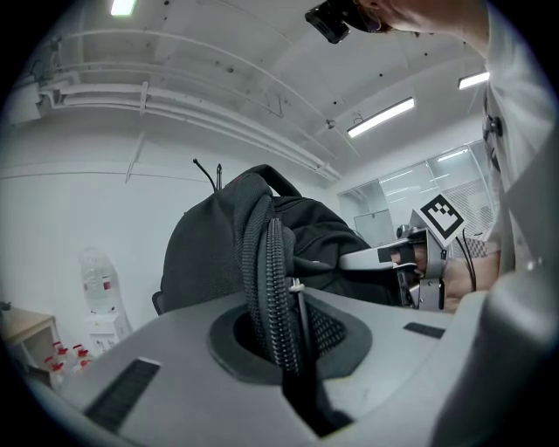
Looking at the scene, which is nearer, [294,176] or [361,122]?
[361,122]

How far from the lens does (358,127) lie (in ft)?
5.453

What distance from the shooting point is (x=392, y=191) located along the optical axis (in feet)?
7.708

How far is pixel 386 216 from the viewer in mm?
2619

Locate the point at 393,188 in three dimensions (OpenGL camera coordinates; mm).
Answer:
(2430, 742, -2328)

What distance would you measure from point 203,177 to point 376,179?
3379 millimetres

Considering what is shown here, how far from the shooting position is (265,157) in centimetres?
232.7

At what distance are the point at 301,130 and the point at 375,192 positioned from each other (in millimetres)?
2216

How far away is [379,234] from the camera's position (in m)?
2.759

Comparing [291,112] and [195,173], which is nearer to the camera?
[195,173]

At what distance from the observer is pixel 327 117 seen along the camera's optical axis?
2.262 meters

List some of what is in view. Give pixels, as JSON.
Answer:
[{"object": "shoulder strap", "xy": [252, 253]}]

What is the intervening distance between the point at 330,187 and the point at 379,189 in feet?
4.130

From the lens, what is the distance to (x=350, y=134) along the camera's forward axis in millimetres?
1834

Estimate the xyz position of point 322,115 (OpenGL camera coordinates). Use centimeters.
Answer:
(62.1, 163.0, -164.5)

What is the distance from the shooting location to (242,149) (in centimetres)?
199.8

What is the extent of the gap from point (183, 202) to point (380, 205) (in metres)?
3.747

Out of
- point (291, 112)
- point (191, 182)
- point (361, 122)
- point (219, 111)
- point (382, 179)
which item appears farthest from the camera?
point (382, 179)
